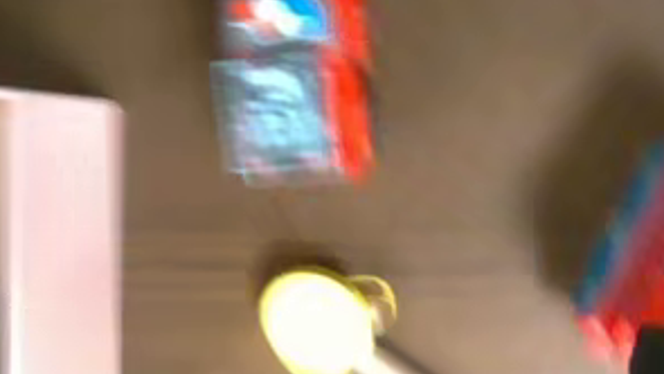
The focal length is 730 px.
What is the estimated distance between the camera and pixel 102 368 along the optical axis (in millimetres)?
354

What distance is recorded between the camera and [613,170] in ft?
1.125

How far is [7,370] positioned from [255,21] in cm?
16.4

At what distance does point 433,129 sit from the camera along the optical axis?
1.152ft

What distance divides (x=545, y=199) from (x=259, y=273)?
13.8cm

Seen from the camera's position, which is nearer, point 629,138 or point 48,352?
point 48,352

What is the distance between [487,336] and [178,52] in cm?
20.0

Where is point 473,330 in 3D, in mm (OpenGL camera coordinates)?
(63, -64, -355)

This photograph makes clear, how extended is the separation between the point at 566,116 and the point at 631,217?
0.168 ft

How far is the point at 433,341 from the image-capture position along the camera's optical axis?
0.357m

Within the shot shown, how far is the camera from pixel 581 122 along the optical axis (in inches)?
13.51

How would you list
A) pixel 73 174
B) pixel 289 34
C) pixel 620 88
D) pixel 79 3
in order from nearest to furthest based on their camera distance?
1. pixel 289 34
2. pixel 73 174
3. pixel 620 88
4. pixel 79 3

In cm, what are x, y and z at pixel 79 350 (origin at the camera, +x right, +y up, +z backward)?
(-11.5, -7.4, -32.9)

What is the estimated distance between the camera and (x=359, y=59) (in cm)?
31.1

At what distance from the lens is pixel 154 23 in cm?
36.4

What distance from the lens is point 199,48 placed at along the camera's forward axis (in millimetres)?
362

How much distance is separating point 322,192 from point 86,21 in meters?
0.154

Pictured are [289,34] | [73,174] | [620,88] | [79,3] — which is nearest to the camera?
[289,34]

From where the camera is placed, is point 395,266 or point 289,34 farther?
point 395,266

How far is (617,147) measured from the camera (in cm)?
34.2

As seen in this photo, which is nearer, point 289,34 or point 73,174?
point 289,34

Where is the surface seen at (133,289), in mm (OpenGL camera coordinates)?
(-102, -52, -374)

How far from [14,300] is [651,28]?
0.292 m
